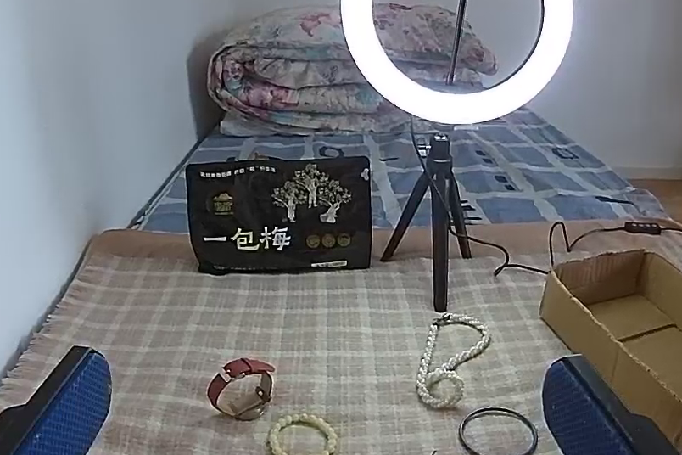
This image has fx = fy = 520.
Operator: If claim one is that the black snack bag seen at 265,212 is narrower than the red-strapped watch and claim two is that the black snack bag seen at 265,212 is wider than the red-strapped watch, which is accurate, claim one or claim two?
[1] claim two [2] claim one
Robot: [1]
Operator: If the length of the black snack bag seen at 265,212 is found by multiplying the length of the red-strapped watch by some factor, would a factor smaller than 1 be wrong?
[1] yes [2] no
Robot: [1]
